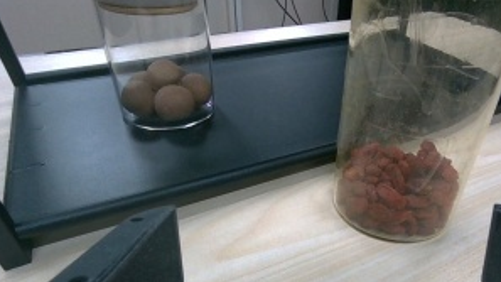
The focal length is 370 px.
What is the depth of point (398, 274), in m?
0.163
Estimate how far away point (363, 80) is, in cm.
14.8
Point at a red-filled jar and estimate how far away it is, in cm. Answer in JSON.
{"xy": [405, 137], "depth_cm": 14.9}
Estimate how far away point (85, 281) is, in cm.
6.0
